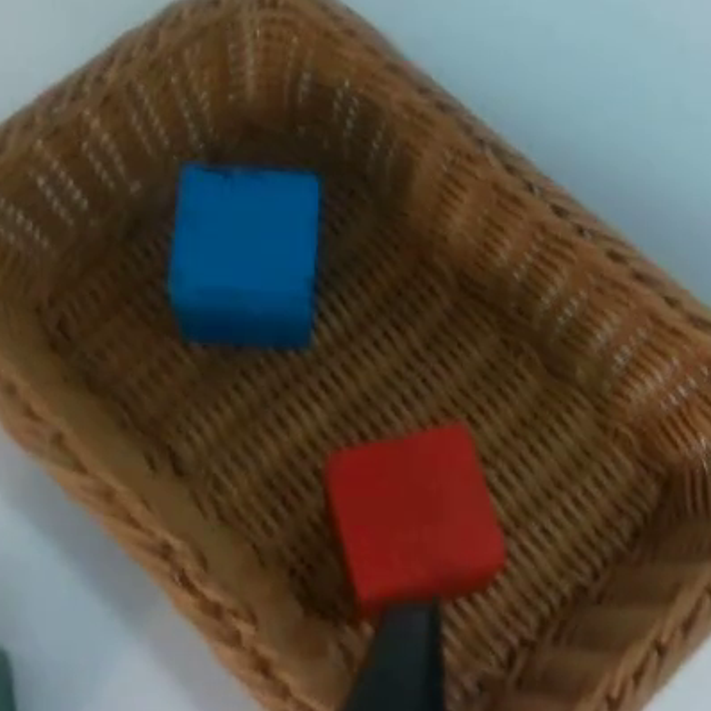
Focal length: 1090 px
Query: If I crop a thin strip at a time from the right side, which of the blue cube located at (x=242, y=268) or the red cube located at (x=417, y=524) stays in the picture longer?
Result: the blue cube
Query: Reading this image like a line of English text, which would you reach first, the red cube located at (x=417, y=524) or the blue cube located at (x=242, y=268)?
Result: the blue cube
Query: If the photo were rotated 360 degrees, which side would the basket located at (x=658, y=461) end up on, left or right?
Result: right
